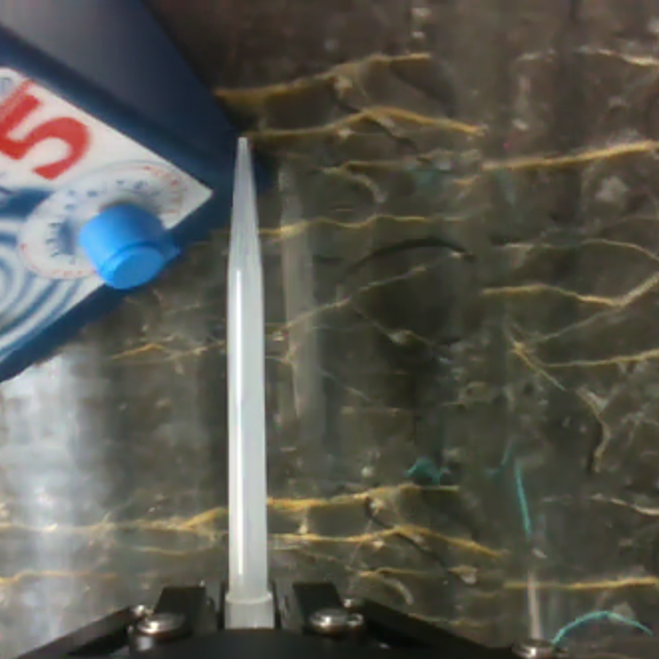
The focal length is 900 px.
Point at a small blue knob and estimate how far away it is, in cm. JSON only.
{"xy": [126, 241], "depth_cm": 24.0}
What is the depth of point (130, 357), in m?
0.333
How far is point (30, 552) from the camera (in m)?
0.360
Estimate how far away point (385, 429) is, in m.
0.321
